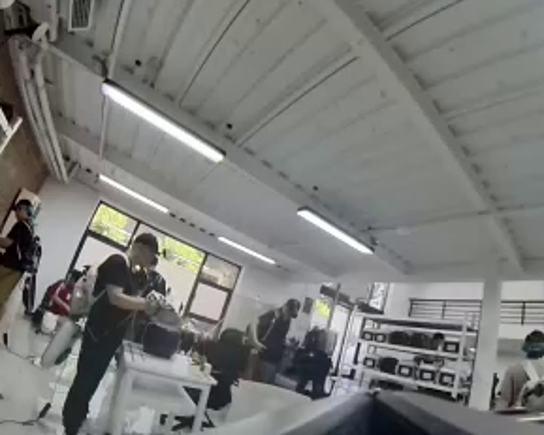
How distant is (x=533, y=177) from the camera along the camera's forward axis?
1733 millimetres

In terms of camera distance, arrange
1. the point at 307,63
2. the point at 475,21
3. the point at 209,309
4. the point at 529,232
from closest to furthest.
the point at 475,21, the point at 307,63, the point at 529,232, the point at 209,309

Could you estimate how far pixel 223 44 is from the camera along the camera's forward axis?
6.752ft

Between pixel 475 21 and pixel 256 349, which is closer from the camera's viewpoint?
pixel 475 21

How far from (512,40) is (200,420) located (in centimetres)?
307.5

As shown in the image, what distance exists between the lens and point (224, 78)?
237.7cm

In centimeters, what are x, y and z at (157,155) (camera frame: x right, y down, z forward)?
(-161.9, -86.8, 409.0)

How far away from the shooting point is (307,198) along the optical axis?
3.550 meters

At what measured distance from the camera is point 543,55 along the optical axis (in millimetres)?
1029

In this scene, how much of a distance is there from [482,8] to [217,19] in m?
1.674

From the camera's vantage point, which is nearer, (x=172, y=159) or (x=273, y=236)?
(x=172, y=159)

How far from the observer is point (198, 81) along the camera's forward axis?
99.27 inches

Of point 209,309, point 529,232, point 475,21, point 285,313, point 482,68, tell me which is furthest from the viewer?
point 209,309

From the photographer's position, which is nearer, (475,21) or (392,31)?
(475,21)

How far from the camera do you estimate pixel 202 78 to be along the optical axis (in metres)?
2.461

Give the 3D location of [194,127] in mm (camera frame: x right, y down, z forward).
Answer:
(-813, -925, 3009)

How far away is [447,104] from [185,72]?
7.070 feet

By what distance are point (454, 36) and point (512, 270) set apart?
3.338 meters

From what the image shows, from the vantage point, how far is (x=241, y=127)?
2.891 metres

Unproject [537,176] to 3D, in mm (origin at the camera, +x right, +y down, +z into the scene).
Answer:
(2172, -435, 1697)

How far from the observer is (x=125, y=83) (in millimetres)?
2700

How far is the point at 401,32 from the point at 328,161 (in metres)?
1.534

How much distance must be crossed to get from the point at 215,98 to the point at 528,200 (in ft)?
10.234
